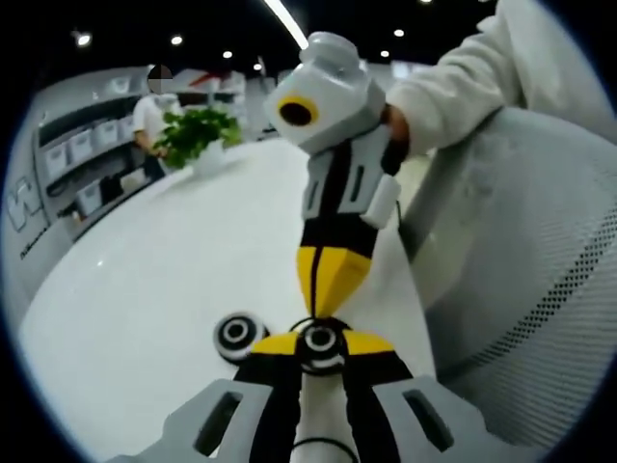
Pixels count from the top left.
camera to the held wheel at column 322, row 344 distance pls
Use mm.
Close to 121 mm.
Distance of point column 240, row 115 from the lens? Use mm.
Close to 3635 mm.
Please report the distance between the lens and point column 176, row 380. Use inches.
It's about 4.2 in away.
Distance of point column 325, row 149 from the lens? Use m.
That's 0.157 m.
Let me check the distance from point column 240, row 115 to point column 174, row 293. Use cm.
I get 459.5 cm.
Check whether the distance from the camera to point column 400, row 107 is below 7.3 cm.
no
